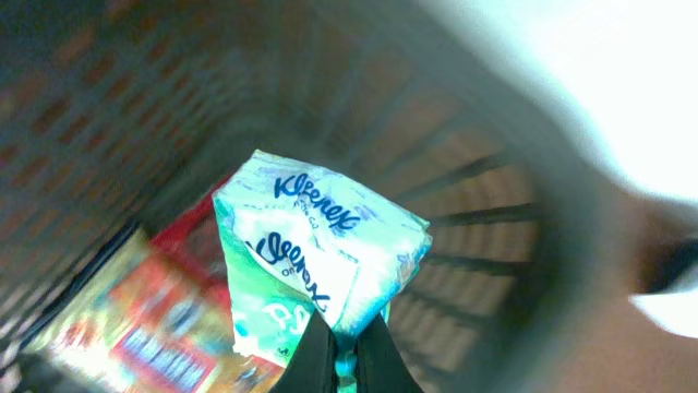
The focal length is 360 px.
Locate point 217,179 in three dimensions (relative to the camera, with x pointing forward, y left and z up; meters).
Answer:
(0.345, 0.130, 0.017)

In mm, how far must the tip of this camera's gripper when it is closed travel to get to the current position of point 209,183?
286

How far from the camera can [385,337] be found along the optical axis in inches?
2.97

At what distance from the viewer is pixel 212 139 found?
1.126 ft

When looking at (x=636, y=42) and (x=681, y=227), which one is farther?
(x=681, y=227)

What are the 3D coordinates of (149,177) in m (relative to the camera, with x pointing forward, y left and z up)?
(0.313, 0.179, 0.018)

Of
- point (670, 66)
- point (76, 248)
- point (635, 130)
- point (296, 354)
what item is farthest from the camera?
point (635, 130)

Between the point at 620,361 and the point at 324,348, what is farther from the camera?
the point at 620,361

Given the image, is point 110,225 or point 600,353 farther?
point 600,353

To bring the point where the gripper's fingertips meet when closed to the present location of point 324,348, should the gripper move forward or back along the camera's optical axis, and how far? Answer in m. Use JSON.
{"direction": "back", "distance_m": 0.024}

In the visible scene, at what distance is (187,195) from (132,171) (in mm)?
56

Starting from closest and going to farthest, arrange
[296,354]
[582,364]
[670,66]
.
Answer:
[296,354], [670,66], [582,364]

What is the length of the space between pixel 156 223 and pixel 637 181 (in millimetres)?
587

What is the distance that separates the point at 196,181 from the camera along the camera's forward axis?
34.3 cm

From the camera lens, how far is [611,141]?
0.470 metres

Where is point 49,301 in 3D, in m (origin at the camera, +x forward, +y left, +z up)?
(0.304, 0.262, -0.091)

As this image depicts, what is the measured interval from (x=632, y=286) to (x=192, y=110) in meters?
0.566

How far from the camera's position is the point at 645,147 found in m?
0.476

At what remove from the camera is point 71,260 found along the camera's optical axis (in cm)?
29.9

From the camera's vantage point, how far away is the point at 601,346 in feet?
1.480

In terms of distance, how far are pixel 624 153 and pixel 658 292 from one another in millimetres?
189

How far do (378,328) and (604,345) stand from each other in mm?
518

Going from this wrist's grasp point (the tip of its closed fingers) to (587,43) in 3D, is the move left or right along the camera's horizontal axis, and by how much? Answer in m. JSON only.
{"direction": "right", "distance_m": 0.286}

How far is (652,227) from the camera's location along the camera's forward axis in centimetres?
47.1

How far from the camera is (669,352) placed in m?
0.464

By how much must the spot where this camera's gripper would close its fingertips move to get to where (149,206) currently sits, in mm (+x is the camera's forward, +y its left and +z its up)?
(237, 188, 25)
